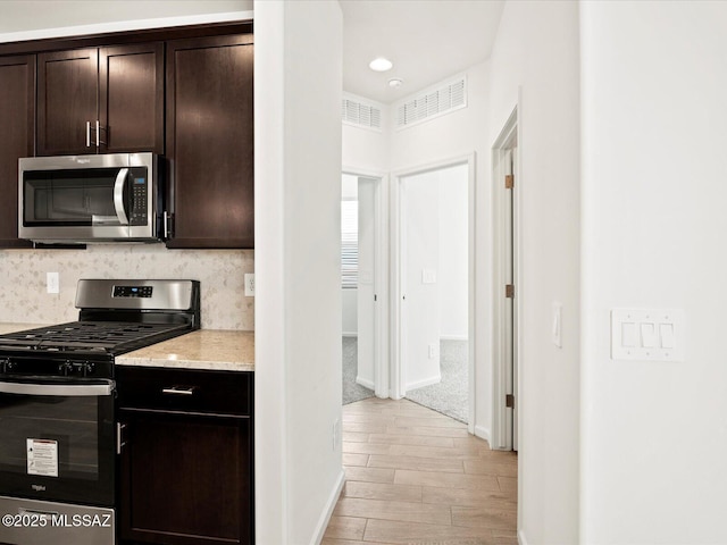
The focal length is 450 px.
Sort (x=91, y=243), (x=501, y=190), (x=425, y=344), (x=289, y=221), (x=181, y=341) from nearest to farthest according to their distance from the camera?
(x=289, y=221) → (x=181, y=341) → (x=91, y=243) → (x=501, y=190) → (x=425, y=344)

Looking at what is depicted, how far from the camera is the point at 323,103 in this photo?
7.30 ft

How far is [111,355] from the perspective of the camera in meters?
1.77

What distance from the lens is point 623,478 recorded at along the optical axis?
4.00ft

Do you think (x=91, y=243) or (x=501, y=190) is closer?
(x=91, y=243)

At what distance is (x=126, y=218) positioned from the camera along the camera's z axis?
2.12m

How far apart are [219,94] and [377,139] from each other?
2194 millimetres

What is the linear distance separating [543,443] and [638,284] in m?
0.77

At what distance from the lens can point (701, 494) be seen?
1195 millimetres

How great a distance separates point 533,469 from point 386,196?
279 centimetres

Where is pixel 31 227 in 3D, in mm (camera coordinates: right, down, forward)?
(-1648, -223, 2244)

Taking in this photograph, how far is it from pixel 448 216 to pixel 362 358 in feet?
10.6

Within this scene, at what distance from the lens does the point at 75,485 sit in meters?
1.83

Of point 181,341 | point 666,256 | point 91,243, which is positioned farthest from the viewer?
point 91,243

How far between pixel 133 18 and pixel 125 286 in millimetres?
1380

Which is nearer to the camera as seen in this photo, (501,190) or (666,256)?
(666,256)

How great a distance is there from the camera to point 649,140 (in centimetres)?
118

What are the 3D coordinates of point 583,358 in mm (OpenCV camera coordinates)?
(589, 230, 1212)

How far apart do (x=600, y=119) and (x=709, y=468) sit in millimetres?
960

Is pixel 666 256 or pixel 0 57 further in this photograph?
pixel 0 57

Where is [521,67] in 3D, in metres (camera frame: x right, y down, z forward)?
(0.75, -0.97, 2.14)

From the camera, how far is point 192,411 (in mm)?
1746

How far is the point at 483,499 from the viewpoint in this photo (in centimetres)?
249
